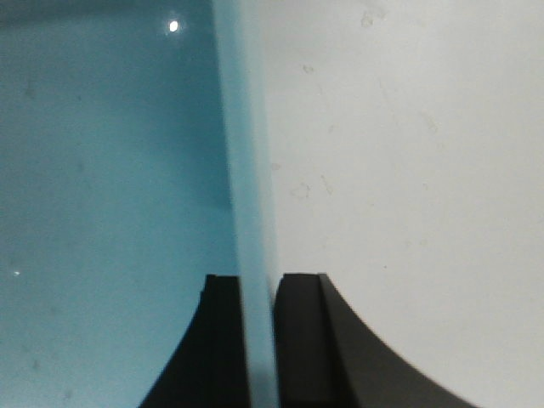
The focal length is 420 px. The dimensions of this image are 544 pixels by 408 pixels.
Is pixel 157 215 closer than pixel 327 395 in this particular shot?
No

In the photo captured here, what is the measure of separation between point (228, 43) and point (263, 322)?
0.151m

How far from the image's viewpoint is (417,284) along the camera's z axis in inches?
8.19

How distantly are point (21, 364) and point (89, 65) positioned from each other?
140 millimetres

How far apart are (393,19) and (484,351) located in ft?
0.555

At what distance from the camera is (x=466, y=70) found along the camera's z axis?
0.688ft

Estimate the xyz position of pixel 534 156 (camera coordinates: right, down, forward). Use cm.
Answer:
(13.1, -1.7, 21.0)

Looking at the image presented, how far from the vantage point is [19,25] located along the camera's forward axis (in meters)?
0.200

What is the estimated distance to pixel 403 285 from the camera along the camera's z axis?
20.8cm

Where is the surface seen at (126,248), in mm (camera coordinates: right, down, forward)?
(-68, 27, 196)

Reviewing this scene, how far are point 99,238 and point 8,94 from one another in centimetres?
8.0

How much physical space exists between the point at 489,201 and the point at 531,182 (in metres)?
0.023

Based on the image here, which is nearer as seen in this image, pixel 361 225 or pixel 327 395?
pixel 327 395

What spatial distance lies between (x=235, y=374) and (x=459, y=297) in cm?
16.9

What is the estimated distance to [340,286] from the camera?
20.7 centimetres

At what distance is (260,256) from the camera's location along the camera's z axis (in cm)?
19.5

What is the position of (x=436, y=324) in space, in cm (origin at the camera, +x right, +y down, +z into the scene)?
(8.1, 6.6, 20.8)

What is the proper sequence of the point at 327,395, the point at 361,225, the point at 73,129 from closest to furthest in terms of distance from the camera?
the point at 327,395
the point at 73,129
the point at 361,225

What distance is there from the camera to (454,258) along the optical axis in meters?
0.209

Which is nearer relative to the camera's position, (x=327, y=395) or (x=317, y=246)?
(x=327, y=395)

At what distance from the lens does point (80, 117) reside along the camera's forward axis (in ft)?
0.619

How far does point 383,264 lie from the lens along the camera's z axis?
208 millimetres

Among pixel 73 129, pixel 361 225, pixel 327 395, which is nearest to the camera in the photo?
pixel 327 395
